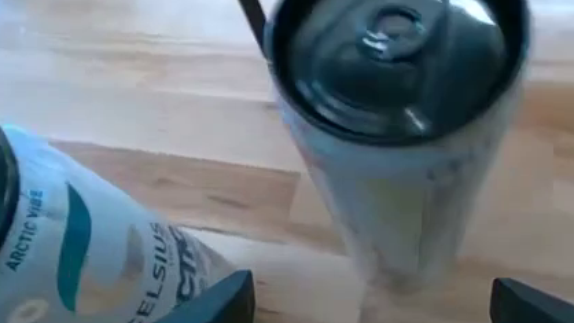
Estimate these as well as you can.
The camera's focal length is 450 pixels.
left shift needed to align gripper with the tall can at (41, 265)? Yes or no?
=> yes
